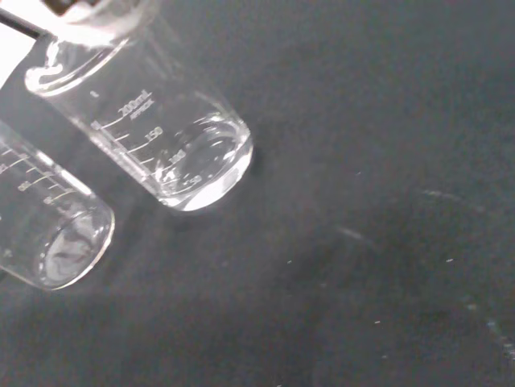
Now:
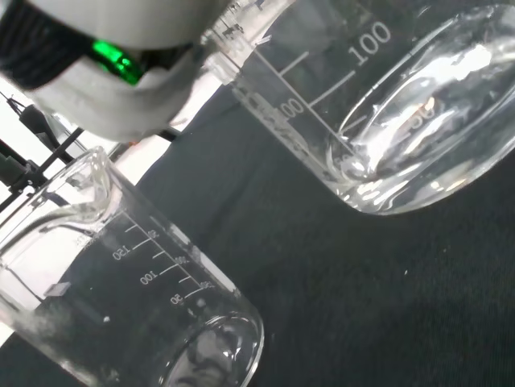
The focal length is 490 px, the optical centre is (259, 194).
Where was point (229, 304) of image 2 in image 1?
[88, 203]
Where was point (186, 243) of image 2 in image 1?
[50, 164]
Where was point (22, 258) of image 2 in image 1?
out of view
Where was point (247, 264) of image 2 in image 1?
[106, 170]
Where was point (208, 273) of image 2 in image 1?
[69, 183]
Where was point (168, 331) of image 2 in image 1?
[44, 223]
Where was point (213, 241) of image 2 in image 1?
[79, 149]
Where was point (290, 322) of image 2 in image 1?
[133, 211]
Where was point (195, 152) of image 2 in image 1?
hidden
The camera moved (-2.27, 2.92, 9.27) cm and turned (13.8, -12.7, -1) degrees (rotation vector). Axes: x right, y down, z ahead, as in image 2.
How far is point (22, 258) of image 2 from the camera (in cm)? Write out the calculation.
Same point in image 1: out of view, so can't triangulate
Estimated depth ≈ 14.8 cm
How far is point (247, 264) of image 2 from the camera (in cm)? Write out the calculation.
Same point in image 1: (106, 170)
Lens distortion: small
With the camera's turn undone = (106, 170) rotated by (-13.8, 12.7, 1) degrees = (218, 286)
Parallax in x = 218 − 247 = -29 px
Pixels from centre = 218 − 259 = -41 px
Depth = (focal length × move right − pixels from centre × move ahead) ÷ parallax = (490 × (-2.27) − (-41) × 9.27) ÷ (-29) = (-1112.3 − (-380.07)) ÷ (-29) = -732.23 ÷ (-29) = 25.2 cm
